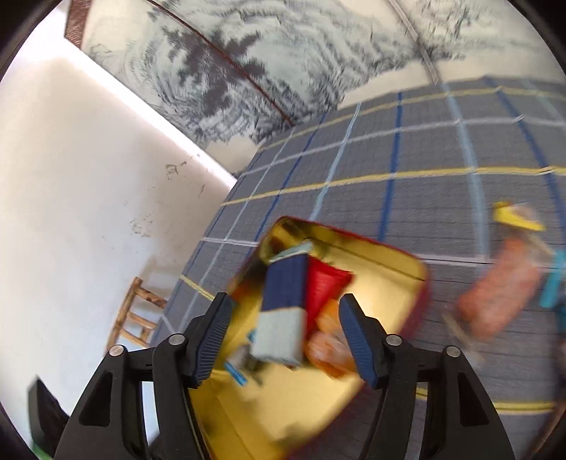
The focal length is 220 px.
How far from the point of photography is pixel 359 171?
0.903ft

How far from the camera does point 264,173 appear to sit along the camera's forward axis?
491mm

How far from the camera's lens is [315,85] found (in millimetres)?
510

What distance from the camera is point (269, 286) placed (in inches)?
8.42

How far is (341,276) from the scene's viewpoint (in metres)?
0.192

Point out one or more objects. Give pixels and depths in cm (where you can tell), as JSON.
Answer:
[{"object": "navy pack", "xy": [285, 304], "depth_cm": 18.8}, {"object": "yellow packet", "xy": [515, 218]}, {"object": "tin", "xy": [389, 262]}, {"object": "pink-orange pack", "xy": [495, 301]}]

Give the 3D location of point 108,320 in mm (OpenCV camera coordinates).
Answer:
(-810, 374, 708)

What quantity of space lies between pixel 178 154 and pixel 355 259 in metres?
1.046

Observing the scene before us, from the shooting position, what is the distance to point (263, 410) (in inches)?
6.37

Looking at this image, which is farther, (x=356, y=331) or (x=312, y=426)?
(x=312, y=426)

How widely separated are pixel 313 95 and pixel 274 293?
0.597 meters

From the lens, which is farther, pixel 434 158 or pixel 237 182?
pixel 237 182

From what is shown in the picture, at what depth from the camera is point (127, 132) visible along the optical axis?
2.411ft

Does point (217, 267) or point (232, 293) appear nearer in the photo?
point (232, 293)

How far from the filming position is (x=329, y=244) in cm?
22.4

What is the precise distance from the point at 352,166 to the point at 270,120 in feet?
1.694

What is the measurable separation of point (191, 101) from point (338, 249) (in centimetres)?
83.0

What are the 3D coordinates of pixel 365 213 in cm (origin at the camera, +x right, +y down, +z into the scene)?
(9.0, -2.9, 22.9)
